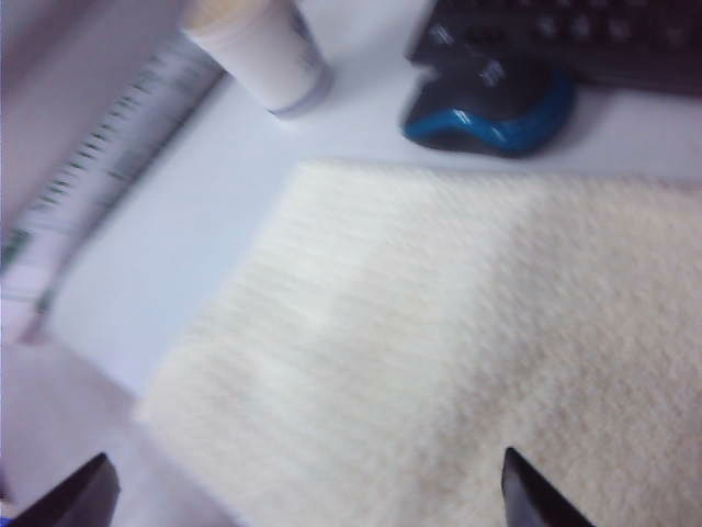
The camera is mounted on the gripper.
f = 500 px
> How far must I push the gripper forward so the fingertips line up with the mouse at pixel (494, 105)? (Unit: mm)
The mouse at pixel (494, 105): 194 mm.
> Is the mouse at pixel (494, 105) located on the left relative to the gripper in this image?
Nope.
